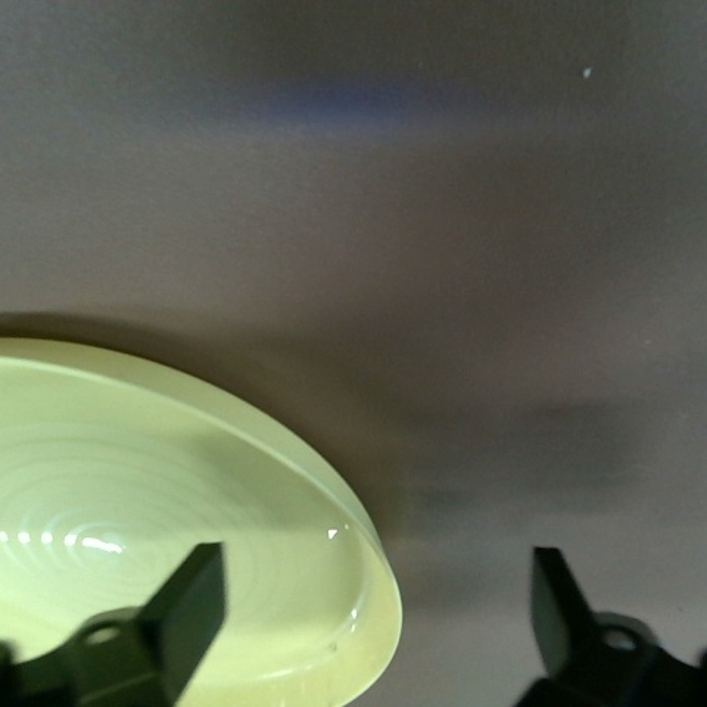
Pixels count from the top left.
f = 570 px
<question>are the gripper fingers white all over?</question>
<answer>No, the gripper fingers are black or very dark.</answer>
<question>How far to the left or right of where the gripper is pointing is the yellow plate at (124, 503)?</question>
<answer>Approximately 7.6 cm to the left.</answer>
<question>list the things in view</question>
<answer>yellow-green dish, two gripper fingers, grey surface</answer>
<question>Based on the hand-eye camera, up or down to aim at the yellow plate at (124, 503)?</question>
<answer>It has to go up to point at the yellow plate at (124, 503).</answer>
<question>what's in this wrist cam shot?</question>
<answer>A shiny pale yellow-green dish sits on a plain grey surface at the lower left, with two dark gripper fingers at the bottom edge.</answer>
